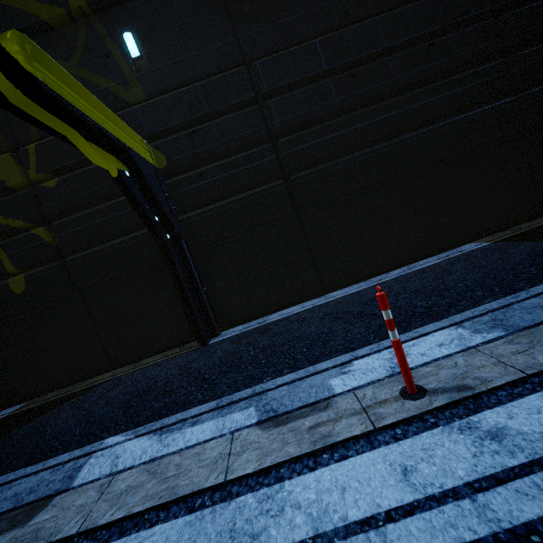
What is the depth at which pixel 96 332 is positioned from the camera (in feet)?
23.5

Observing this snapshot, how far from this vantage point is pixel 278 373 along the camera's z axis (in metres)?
3.62

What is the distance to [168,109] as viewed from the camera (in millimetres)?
6508

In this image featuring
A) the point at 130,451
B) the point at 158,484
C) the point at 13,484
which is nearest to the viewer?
the point at 158,484

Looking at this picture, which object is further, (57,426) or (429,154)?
(429,154)

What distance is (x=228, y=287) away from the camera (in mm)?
7098

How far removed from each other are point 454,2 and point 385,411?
9232 millimetres

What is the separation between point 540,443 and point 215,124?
7.34m

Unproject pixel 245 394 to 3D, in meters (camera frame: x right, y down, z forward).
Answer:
(-0.32, 1.54, 3.40)

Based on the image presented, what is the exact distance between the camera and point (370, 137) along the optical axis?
6.64 m

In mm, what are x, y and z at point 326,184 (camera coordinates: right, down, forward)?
(1353, -2150, 6711)

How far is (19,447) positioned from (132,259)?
4.00 m

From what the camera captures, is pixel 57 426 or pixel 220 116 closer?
pixel 57 426

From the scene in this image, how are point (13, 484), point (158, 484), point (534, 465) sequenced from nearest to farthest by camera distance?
point (534, 465) → point (158, 484) → point (13, 484)

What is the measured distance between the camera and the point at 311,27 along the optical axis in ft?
21.7

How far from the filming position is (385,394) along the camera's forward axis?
2.44m

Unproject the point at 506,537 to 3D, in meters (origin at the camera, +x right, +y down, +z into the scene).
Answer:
(1.08, 1.22, 1.25)

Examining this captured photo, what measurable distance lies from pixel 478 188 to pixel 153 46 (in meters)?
8.83

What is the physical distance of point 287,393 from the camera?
308 cm

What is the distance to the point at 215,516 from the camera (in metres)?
1.91

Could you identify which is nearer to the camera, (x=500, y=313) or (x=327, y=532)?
(x=327, y=532)

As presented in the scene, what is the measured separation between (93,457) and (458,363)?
4.11 metres

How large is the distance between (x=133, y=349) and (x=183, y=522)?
6.05 metres
